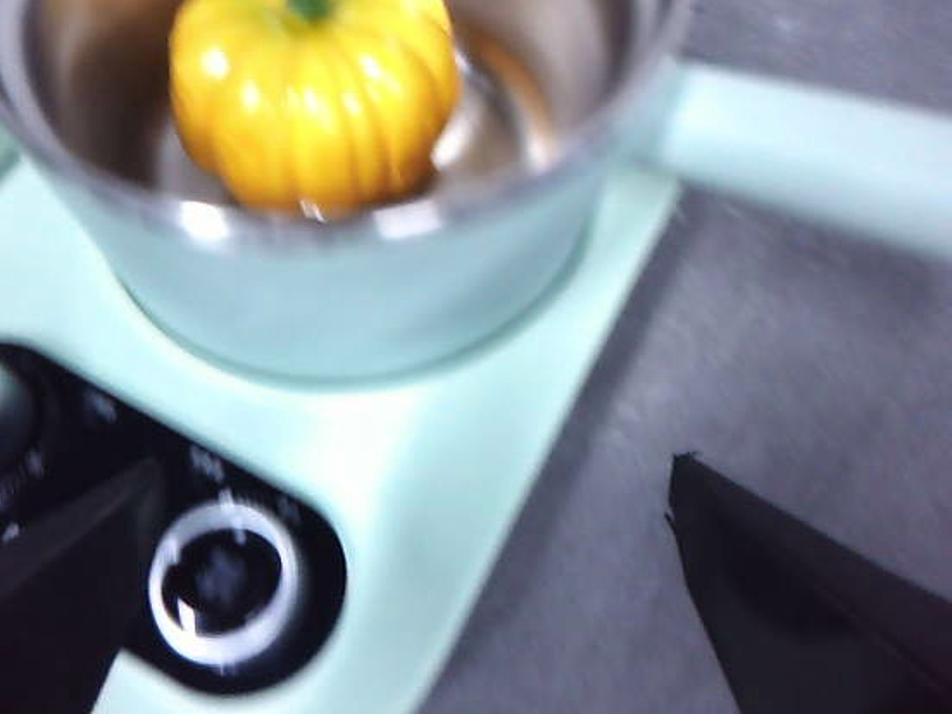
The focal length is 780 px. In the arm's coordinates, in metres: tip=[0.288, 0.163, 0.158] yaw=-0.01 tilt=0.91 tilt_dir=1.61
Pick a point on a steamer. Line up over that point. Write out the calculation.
Steamer: at (366, 292)
Where the gripper would land: (433, 583)
Error right in the picture ≈ -0.011 m
Error up in the picture ≈ 0.044 m
Picture right, in the arm's axes = (cos(yaw), sin(yaw)) = (cos(-0.01), sin(-0.01)) = (1.000, -0.010)
Picture up, in the arm's axes = (-sin(yaw), cos(yaw)) = (0.010, 1.000)
Move = error right × picture right + error up × picture up = -0.011 × (1.000, -0.010) + 0.044 × (0.010, 1.000) = (-0.011, 0.044) m
New position = tip + move = (0.288, 0.163) + (-0.011, 0.044) = (0.277, 0.207) m
Distance to move = √((-0.011)² + 0.044²) = 0.045 m
Lined up before the move (within 0.02 m)? 0.045 ≥ 0.02, so no
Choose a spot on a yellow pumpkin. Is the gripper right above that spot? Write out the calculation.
Yellow pumpkin: at (314, 68)
Where the gripper would land: (433, 583)
Error right in the picture ≈ -0.028 m
Error up in the picture ≈ 0.115 m
Picture right, in the arm's axes = (cos(yaw), sin(yaw)) = (cos(-0.01), sin(-0.01)) = (1.000, -0.010)
Picture up, in the arm's axes = (-sin(yaw), cos(yaw)) = (0.010, 1.000)
Move = error right × picture right + error up × picture up = -0.028 × (1.000, -0.010) + 0.115 × (0.010, 1.000) = (-0.027, 0.115) m
New position = tip + move = (0.288, 0.163) + (-0.027, 0.115) = (0.261, 0.278) m
Distance to move = √((-0.027)² + 0.115²) = 0.118 m
Lined up (within 0.02 m)? 0.118 ≥ 0.02, so no
